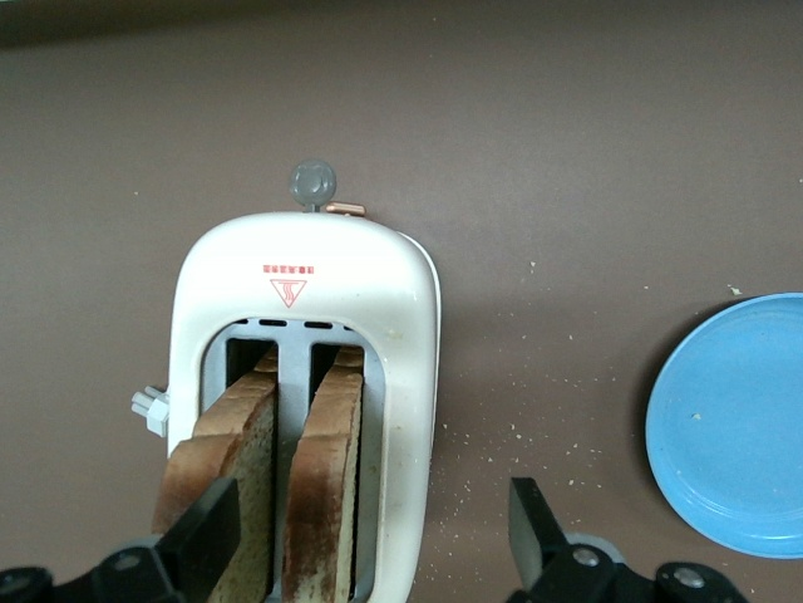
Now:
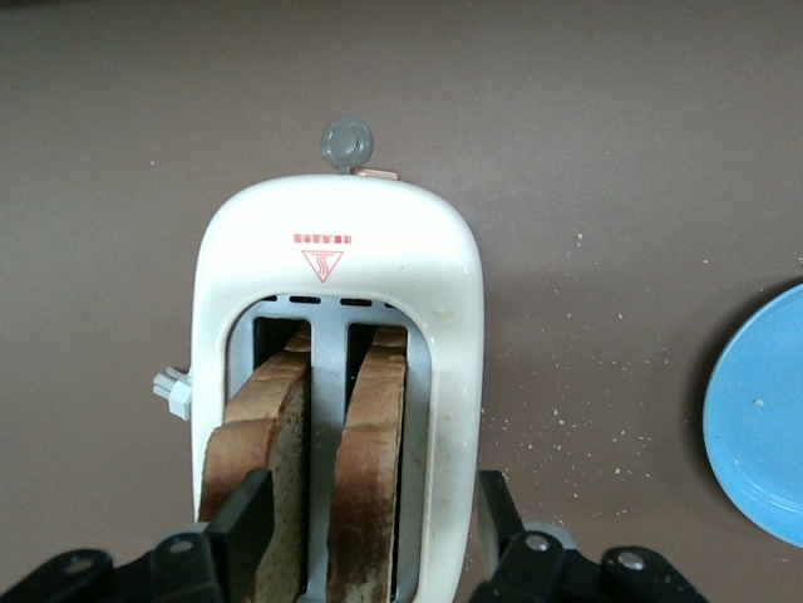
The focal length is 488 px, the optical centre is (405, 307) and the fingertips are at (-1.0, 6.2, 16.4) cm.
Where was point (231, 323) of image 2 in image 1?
[206, 344]
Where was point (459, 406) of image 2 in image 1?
[410, 417]
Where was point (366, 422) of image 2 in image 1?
[321, 433]
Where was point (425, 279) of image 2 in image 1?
[379, 305]
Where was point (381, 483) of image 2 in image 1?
[331, 485]
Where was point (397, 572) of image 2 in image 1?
[355, 571]
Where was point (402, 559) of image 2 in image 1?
[360, 559]
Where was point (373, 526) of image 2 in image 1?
[323, 523]
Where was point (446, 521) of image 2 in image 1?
[398, 523]
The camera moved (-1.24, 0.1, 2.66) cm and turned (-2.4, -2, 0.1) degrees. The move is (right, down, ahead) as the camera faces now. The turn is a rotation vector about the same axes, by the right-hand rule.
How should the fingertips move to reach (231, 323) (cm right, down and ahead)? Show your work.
In image 1: (206, 344)
Lens distortion: small
Without the rotation = (206, 344) rotated by (2.4, 2, -0.1) degrees = (226, 323)
Disparity in x = 226 − 231 = -5 px, too small to triangulate
Depth ≈ 20.5 cm
Right of the camera = (x − centre x) × depth / focal length = (231 − 405) × 20.5 / 488 = -7.3 cm
Down from the camera = (y − centre y) × depth / focal length = (323 − 307) × 20.5 / 488 = 0.7 cm
From the fingertips = (right, down, depth) − fingertips = (-7.3, 0.7, 20.5) − (-1.0, 6.2, 16.4) = (-6.3, -5.5, 4.1) cm
Between the fingers? no
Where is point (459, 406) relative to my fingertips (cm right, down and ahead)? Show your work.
In image 1: (410, 417)
Lens distortion: small
Without the rotation = (410, 417) rotated by (2.4, 2, -0.1) degrees = (427, 396)
Disparity in x = 427 − 459 = -32 px
Pixels from centre = 427 − 405 = 22 px
Depth = (focal length × move right − pixels from centre × move ahead) / disparity = (488 × (-1.24) − 22 × 2.66) / (-32) = (-605.12 − 58.52) / (-32) = -663.64 / (-32) = 20.7 cm
Right of the camera = (x − centre x) × depth / focal length = (459 − 405) × 20.7 / 488 = 2.3 cm
Down from the camera = (y − centre y) × depth / focal length = (406 − 307) × 20.7 / 488 = 4.2 cm
From the fingertips = (right, down, depth) − fingertips = (2.3, 4.2, 20.7) − (-1.0, 6.2, 16.4) = (3.3, -2.0, 4.3) cm
Between the fingers? no
